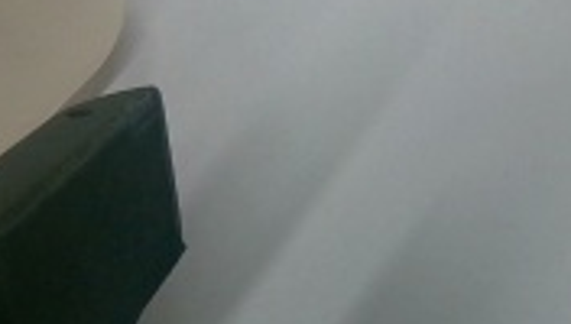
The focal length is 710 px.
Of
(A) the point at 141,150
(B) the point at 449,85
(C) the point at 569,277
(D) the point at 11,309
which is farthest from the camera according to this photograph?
(B) the point at 449,85

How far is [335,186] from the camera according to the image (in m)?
0.141

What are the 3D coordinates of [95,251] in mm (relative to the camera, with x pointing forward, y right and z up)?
(85, -20, -10)

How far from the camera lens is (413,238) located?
0.431 feet

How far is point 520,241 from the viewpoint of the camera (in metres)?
0.126

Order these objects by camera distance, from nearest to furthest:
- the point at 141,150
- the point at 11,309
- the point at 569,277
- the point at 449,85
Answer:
the point at 11,309 → the point at 141,150 → the point at 569,277 → the point at 449,85

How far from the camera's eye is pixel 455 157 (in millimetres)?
138

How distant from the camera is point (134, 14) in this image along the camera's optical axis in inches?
7.01

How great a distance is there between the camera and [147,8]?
0.586 feet

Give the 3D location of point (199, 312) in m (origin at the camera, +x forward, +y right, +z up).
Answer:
(0.135, -0.015, -0.028)

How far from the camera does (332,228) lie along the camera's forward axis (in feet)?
0.449

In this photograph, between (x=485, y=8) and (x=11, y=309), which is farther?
(x=485, y=8)

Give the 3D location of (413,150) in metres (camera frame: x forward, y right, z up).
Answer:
(0.141, 0.026, 0.002)

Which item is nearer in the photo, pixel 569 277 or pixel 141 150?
pixel 141 150

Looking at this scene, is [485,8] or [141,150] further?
[485,8]

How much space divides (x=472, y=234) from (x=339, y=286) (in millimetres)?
27

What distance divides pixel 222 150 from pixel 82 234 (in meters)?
0.071

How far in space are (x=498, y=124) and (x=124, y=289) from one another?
82 millimetres

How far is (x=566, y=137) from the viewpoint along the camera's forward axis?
0.440 ft

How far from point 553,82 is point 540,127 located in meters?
0.012

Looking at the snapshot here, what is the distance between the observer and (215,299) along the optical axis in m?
0.135

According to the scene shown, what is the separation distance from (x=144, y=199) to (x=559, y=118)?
85 millimetres
